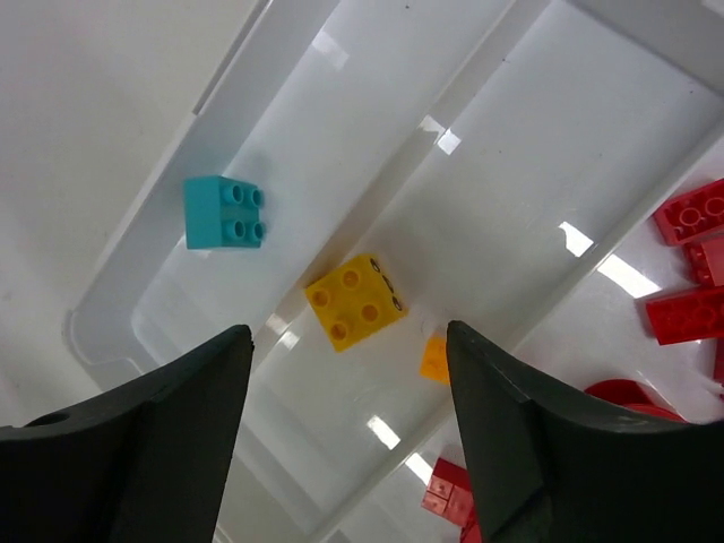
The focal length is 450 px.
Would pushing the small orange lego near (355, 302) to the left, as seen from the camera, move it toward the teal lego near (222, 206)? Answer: Yes.
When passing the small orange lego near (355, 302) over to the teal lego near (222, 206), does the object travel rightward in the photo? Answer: No.
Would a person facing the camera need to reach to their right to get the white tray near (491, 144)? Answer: No.
